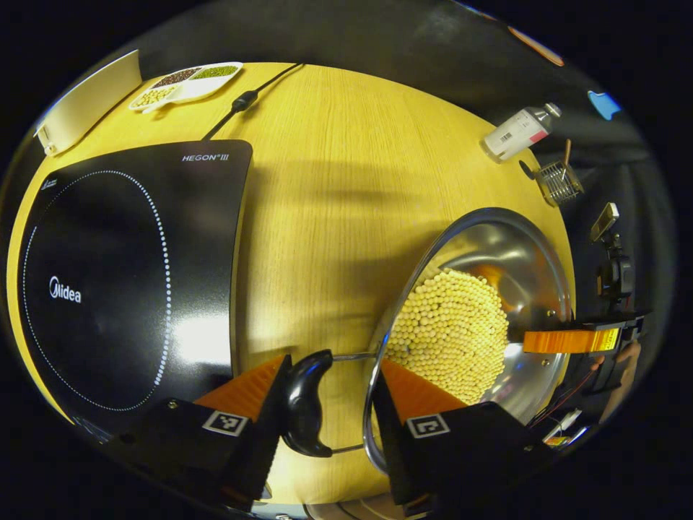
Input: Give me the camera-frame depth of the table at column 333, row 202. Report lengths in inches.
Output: about 7.3 inches
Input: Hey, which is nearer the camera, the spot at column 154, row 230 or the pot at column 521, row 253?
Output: the spot at column 154, row 230
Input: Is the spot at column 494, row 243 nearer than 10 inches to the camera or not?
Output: yes
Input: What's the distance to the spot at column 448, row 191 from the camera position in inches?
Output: about 9.3 inches
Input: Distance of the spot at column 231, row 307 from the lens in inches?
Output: about 4.3 inches
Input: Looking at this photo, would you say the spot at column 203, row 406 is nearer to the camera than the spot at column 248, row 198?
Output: yes
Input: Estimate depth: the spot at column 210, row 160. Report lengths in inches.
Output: about 4.6 inches
